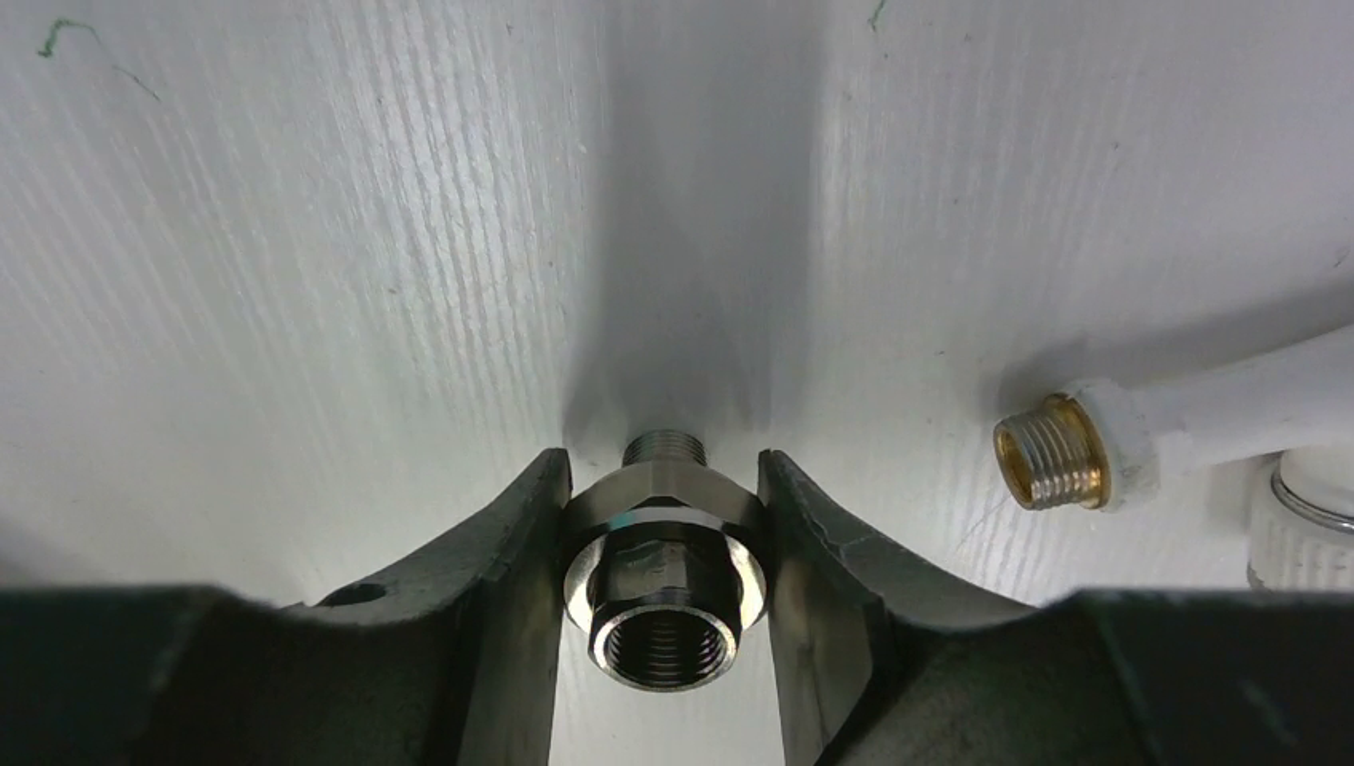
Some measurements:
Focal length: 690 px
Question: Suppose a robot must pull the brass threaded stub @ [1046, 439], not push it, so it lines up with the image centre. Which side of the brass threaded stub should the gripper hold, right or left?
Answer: Left.

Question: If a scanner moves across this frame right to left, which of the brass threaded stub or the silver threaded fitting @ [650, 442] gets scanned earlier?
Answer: The brass threaded stub.

